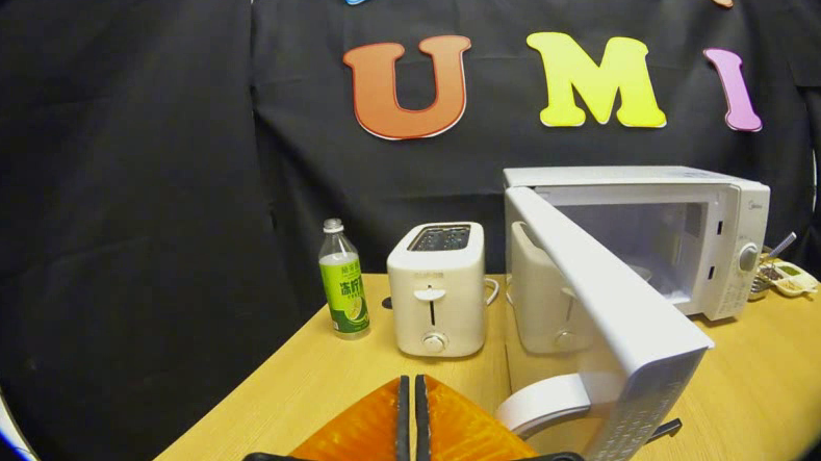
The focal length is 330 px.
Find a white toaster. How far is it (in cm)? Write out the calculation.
Position in the image: (433, 265)
Opposite edges: (390, 291), (481, 288)
Size in pixels = √((481 - 390)² + (291 - 288)²) = 91 px
Actual size ≈ 11.2 cm
Distance = focal length · actual size / size in pixels = 330 · 11.2 / 91 = 40.6 cm
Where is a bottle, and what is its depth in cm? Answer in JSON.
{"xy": [340, 265], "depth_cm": 44.4}
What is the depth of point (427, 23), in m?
0.664
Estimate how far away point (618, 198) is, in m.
0.353
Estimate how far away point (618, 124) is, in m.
0.667
